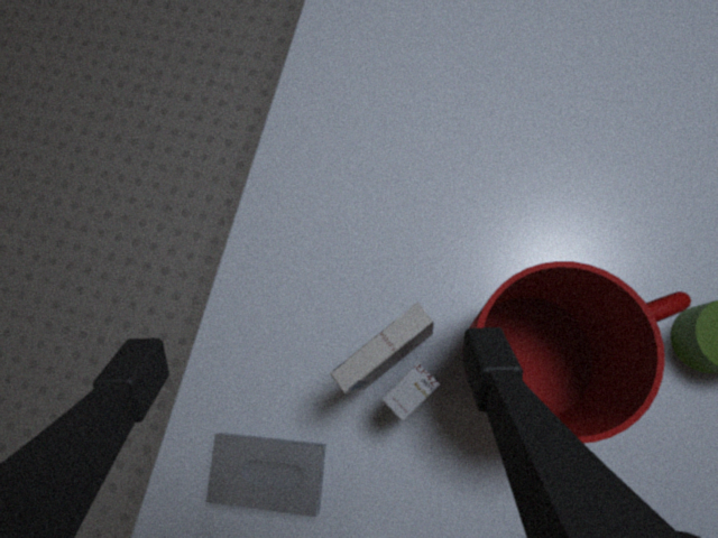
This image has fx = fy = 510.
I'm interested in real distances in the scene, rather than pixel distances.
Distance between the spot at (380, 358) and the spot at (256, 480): 145 millimeters
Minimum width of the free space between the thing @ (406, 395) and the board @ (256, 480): 54 millimeters
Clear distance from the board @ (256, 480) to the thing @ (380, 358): 45 millimeters
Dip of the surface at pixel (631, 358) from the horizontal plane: 90°
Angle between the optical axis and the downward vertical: 14°
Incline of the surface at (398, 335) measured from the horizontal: 0°
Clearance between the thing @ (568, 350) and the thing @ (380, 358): 22 millimeters
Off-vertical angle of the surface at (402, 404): 90°
